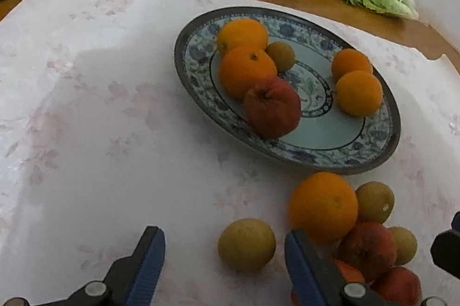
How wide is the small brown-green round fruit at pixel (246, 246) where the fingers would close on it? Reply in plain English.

Maybe 2.5 centimetres.

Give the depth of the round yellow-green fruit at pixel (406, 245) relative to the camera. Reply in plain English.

Roughly 13.0 centimetres.

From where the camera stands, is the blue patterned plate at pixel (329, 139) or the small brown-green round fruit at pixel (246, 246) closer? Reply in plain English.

It looks like the small brown-green round fruit is nearer.

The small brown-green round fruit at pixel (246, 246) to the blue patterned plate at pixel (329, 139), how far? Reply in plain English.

10.0 centimetres

